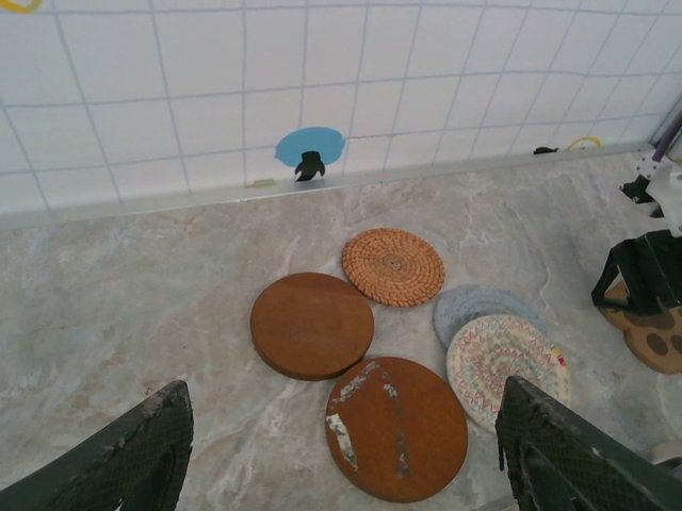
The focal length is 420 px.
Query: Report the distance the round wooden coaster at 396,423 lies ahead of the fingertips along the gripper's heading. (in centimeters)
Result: 15.4 cm
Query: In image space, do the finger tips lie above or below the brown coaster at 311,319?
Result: below
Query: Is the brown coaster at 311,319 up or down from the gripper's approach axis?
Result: down
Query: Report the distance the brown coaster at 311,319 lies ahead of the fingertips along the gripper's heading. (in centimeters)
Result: 23.5 cm
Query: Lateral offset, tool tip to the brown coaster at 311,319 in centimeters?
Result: left: 2.7 cm
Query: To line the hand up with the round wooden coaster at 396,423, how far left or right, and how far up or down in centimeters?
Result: right: 4.1 cm, then down: 18.5 cm
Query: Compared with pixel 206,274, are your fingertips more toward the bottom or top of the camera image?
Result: bottom
